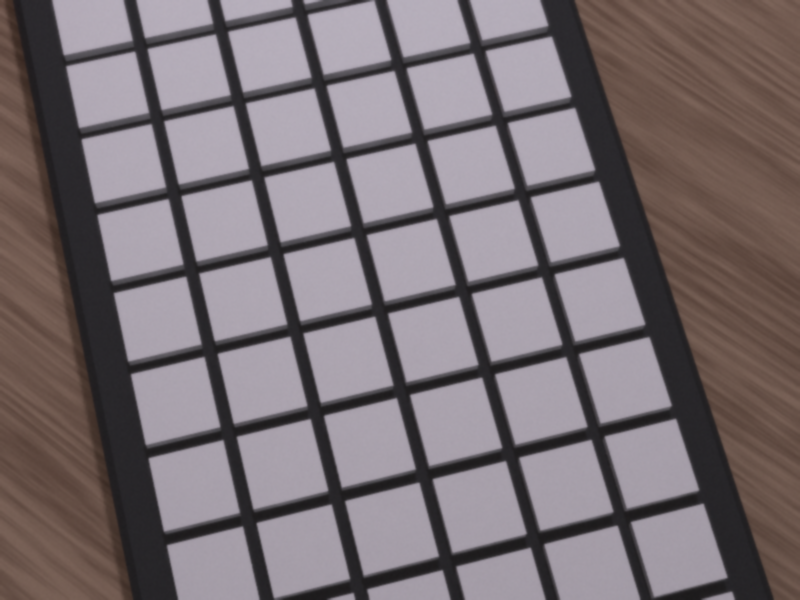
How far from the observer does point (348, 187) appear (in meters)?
0.352

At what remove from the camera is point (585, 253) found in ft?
1.132

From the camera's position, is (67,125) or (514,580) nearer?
(514,580)

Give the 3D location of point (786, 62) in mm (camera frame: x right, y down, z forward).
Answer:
(95, -58, 381)

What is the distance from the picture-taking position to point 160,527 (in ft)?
1.068

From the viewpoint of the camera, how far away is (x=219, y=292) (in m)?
0.340

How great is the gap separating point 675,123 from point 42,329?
15.8 centimetres

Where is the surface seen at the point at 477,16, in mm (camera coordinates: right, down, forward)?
(18, -67, 364)

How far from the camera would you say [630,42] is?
382 millimetres

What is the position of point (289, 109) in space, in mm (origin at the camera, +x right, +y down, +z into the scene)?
(-25, -44, 355)

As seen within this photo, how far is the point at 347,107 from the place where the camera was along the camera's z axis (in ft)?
1.166

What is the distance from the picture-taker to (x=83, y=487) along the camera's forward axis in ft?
1.122

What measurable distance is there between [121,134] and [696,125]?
13.7 cm

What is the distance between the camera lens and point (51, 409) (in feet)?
1.140

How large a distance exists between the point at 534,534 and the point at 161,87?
0.432 feet

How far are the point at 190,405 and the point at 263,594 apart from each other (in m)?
0.043

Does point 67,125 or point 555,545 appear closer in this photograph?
point 555,545

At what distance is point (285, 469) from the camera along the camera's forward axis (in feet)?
1.073

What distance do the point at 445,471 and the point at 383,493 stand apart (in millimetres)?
15

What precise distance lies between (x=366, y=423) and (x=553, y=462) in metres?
0.041
